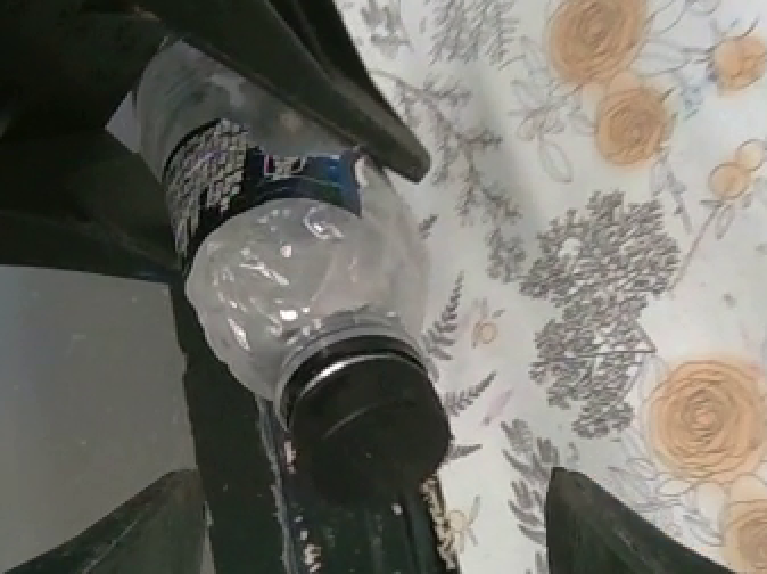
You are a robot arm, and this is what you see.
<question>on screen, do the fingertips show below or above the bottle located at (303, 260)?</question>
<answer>In the photo, the fingertips are below the bottle located at (303, 260).</answer>
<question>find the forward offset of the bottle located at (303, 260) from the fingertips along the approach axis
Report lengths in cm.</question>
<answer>Only counting the approach direction, the bottle located at (303, 260) is forward of the fingertip plane by 5.3cm.</answer>
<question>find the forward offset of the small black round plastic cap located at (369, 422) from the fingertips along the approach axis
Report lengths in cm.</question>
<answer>Only counting the approach direction, the small black round plastic cap located at (369, 422) is forward of the fingertip plane by 1.9cm.</answer>
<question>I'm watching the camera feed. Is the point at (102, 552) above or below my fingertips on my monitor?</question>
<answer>In the photo, the point at (102, 552) is below the fingertips.</answer>
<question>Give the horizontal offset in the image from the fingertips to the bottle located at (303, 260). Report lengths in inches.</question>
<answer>With respect to the gripper tips, the lateral displacement of the bottle located at (303, 260) is 0.6in left.</answer>
